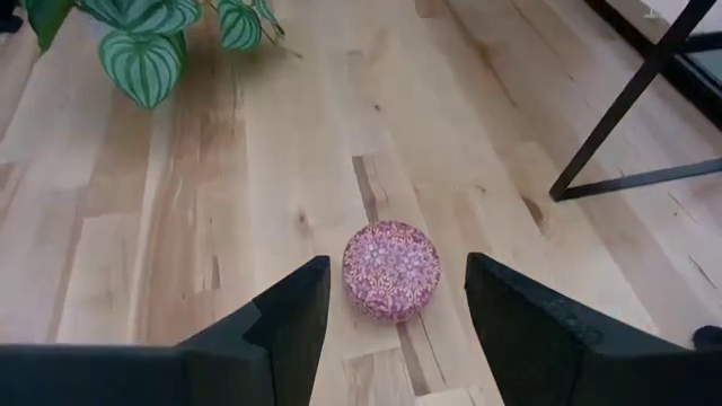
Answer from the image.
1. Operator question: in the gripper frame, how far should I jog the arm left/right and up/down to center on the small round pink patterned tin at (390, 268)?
0.2 in to the right / 2.4 in down
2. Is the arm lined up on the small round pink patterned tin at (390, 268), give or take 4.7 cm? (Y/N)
N
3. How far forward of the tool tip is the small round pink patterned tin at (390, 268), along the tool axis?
~4.0 in
